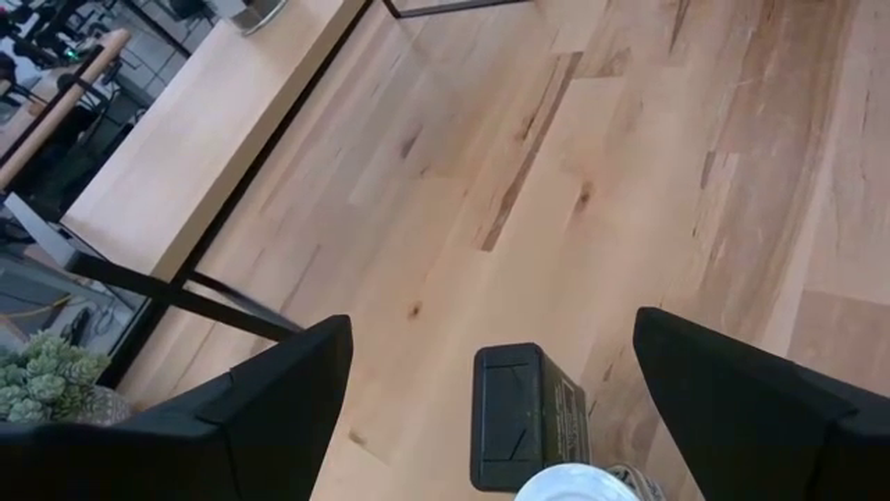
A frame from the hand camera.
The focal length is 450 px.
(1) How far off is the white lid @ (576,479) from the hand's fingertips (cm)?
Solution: 6 cm.
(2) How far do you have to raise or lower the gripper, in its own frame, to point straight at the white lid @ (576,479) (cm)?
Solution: Down 5 cm.
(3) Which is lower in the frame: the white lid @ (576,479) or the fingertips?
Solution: The white lid @ (576,479).
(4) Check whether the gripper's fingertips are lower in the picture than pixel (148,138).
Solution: Yes.
